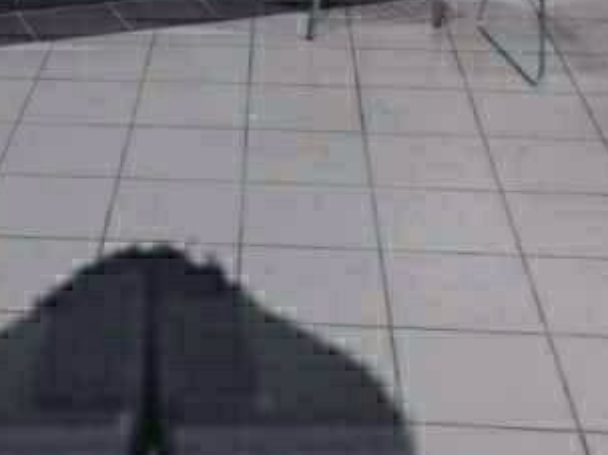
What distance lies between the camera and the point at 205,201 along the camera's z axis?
2.740 meters

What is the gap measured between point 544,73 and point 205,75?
33.52 inches

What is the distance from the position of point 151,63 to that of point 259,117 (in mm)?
423

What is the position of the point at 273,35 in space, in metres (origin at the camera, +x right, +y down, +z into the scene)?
(-0.083, -0.520, 3.599)

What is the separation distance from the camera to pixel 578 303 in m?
2.444

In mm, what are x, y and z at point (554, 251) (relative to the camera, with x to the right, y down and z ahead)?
(477, 46, 2610)

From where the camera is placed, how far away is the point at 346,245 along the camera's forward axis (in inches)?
102.43

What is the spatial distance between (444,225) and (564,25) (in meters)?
1.250

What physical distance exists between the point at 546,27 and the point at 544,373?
1669 mm

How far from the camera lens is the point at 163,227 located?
8.660ft

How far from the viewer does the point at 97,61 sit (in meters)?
3.392

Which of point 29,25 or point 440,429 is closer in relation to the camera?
point 440,429

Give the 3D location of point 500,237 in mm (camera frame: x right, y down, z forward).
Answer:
(381, 20, 2650)

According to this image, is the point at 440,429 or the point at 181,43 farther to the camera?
the point at 181,43

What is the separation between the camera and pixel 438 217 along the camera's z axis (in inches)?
106.91

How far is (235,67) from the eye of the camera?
339.2 cm

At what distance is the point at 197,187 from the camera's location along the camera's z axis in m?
2.793

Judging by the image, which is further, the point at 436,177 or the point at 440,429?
the point at 436,177

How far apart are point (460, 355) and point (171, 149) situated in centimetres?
96.1

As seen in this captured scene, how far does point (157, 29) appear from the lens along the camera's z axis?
3.605 metres

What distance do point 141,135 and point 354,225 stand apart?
0.617 metres
